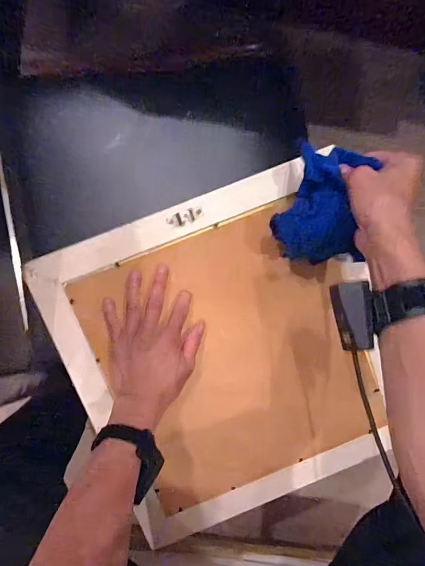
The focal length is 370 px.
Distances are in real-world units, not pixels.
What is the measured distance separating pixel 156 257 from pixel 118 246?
51mm

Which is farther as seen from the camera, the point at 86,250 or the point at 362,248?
the point at 86,250

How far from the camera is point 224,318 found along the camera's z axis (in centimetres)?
49.9

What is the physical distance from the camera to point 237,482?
48.6cm

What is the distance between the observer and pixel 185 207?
49.3 centimetres

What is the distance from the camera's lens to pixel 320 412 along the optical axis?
0.511 metres

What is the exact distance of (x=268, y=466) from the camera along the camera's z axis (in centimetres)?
49.4

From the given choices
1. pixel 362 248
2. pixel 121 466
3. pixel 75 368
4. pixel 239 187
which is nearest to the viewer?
pixel 121 466

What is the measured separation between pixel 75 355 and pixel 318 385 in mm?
338

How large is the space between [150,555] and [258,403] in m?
0.302

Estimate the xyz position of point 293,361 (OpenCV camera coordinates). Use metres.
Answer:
(0.112, 0.112, 0.505)

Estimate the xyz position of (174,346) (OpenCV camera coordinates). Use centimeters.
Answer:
(-4.8, 8.3, 45.8)

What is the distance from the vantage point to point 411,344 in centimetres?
34.6

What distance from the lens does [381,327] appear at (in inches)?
14.26

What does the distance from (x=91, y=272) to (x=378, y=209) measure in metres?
0.332

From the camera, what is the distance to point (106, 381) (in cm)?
46.3

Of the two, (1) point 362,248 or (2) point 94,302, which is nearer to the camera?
(1) point 362,248

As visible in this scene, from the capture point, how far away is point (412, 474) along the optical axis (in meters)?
0.313

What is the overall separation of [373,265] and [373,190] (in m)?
0.072

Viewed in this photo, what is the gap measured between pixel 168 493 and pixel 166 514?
0.115 feet

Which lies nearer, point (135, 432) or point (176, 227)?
point (135, 432)

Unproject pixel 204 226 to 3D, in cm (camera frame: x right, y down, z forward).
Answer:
(-1.2, -6.7, 49.5)

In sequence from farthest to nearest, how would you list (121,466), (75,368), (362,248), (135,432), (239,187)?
(239,187) > (75,368) > (362,248) > (135,432) > (121,466)
